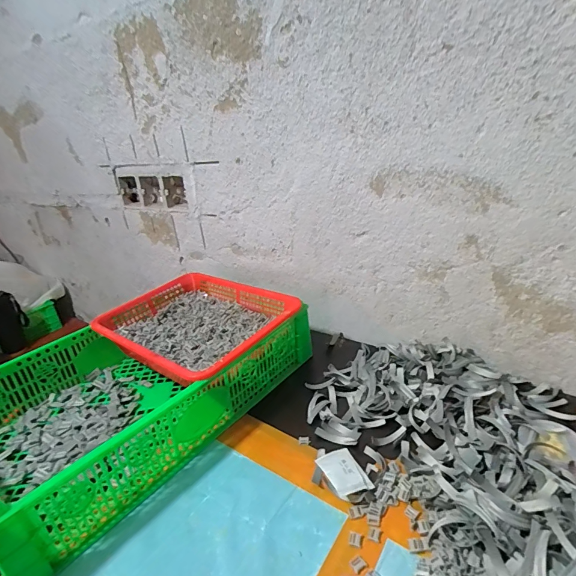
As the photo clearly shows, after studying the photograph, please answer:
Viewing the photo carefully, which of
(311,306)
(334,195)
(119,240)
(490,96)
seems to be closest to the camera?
(490,96)

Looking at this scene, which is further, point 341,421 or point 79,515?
point 341,421

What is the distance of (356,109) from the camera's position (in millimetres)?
548

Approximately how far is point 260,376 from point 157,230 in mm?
535

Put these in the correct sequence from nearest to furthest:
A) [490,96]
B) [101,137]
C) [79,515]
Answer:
[79,515]
[490,96]
[101,137]

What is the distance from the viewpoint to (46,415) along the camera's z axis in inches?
21.82

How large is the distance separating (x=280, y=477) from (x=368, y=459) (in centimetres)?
10.8

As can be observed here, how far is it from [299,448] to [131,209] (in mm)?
764

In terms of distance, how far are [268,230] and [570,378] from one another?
1.731ft

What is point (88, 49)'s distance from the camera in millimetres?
789

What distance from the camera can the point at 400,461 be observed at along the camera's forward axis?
17.48 inches

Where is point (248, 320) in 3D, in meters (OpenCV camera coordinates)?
(-0.068, 0.056, 0.658)

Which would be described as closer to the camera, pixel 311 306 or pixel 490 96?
pixel 490 96

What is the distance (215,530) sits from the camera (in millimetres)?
396

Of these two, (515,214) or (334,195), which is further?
(334,195)

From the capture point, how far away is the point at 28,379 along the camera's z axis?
22.52 inches

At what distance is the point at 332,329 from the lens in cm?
72.9

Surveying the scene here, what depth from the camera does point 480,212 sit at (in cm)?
50.7

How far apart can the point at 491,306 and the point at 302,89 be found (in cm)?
42.6

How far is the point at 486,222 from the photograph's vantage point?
50.8 cm

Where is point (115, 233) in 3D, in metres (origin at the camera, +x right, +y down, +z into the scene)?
(-0.468, -0.148, 1.038)

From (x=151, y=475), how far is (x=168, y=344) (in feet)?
0.77

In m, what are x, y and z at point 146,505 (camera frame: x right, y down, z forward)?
(-0.158, 0.243, 0.427)
